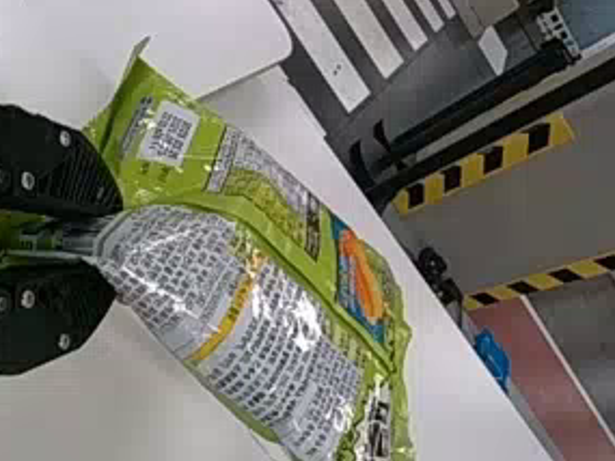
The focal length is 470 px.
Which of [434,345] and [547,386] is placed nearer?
[434,345]

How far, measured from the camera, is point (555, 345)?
329.6 cm

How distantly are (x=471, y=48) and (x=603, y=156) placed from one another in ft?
13.14

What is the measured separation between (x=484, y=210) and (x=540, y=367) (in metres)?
1.33

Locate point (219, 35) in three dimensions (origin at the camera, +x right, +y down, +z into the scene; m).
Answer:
(-0.081, -0.178, 0.423)

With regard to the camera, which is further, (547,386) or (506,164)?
(547,386)

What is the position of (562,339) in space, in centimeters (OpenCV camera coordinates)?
(179.1, 77.3, 344.6)

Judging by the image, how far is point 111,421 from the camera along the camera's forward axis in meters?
0.28

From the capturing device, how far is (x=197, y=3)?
0.42 m

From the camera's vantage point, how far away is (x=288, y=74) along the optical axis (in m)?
2.07

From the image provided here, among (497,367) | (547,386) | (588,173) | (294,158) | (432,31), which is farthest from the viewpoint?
(432,31)

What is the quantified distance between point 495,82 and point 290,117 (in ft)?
6.83

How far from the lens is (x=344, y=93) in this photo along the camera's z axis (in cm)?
242.8

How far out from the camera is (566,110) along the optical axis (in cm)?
198.2

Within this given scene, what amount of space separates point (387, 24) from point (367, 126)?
4.407 ft

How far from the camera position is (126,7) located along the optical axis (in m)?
0.34

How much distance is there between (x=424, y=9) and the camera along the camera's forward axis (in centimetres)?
441.4

